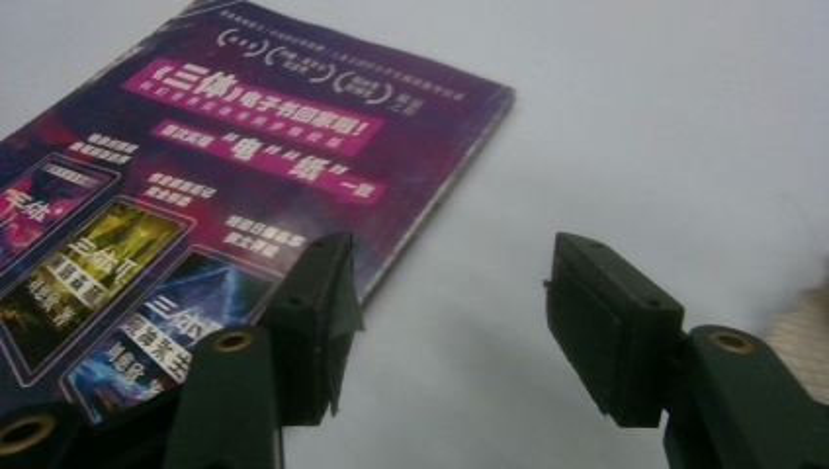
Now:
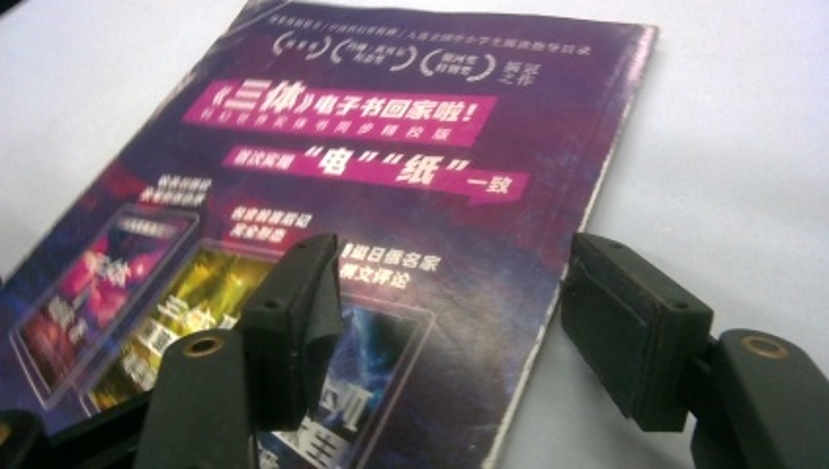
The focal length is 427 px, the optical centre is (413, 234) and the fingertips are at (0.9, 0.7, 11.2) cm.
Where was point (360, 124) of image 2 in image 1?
[274, 121]
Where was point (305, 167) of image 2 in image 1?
[220, 149]
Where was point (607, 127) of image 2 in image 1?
[452, 161]
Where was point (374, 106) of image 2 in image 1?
[288, 109]
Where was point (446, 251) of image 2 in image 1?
[311, 234]
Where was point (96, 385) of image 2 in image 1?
[2, 302]
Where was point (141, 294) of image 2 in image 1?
[56, 231]
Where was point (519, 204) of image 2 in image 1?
[373, 207]
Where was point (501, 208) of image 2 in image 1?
[359, 208]
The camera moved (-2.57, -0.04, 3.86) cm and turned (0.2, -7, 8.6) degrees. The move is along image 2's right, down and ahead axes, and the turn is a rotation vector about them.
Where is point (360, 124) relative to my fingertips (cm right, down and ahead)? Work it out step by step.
Same point in image 1: (274, 121)
Lens distortion: small
Corrected for the turn = (274, 121) rotated by (-0.2, 7, -8.6) degrees = (315, 144)
Shift in x = 315 - 360 = -45 px
Pixels from centre = 315 - 413 = -98 px
Depth = (focal length * move right - pixels from centre * move ahead) / shift = (427 * (-2.57) - (-98) * 3.86) / (-45) = (-1097.39 - (-378.28)) / (-45) = -719.11 / (-45) = 16.0 cm
Right of the camera = (x - centre x) * depth / focal length = (360 - 413) * 16.0 / 427 = -2.0 cm
Down from the camera = (y - centre y) * depth / focal length = (124 - 234) * 16.0 / 427 = -4.1 cm
From the fingertips = (right, down, depth) - fingertips = (-2.0, -4.1, 16.0) - (0.9, 0.7, 11.2) = (-2.9, -4.8, 4.8) cm
If I closed now, would that point be between the fingertips? no
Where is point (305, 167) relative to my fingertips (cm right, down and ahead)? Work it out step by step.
Same point in image 1: (220, 149)
Lens distortion: small
Corrected for the turn = (220, 149) rotated by (-0.2, 7, -8.6) degrees = (270, 179)
Shift in x = 270 - 305 = -35 px
Pixels from centre = 270 - 413 = -143 px
Depth = (focal length * move right - pixels from centre * move ahead) / shift = (427 * (-2.57) - (-143) * 3.86) / (-35) = (-1097.39 - (-551.98)) / (-35) = -545.41 / (-35) = 15.6 cm
Right of the camera = (x - centre x) * depth / focal length = (305 - 413) * 15.6 / 427 = -3.9 cm
Down from the camera = (y - centre y) * depth / focal length = (167 - 234) * 15.6 / 427 = -2.4 cm
From the fingertips = (right, down, depth) - fingertips = (-3.9, -2.4, 15.6) - (0.9, 0.7, 11.2) = (-4.8, -3.1, 4.4) cm
If I closed now, would that point be between the fingertips? no
